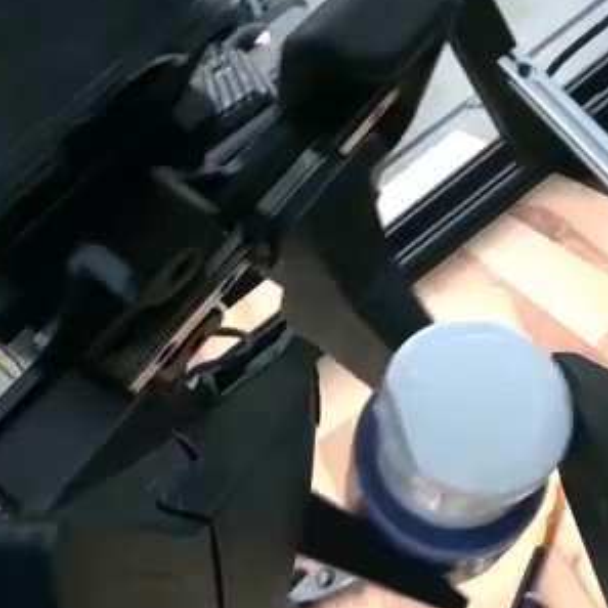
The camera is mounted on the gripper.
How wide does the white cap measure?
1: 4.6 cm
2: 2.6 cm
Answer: 2
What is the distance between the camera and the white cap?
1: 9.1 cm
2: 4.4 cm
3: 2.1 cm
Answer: 1
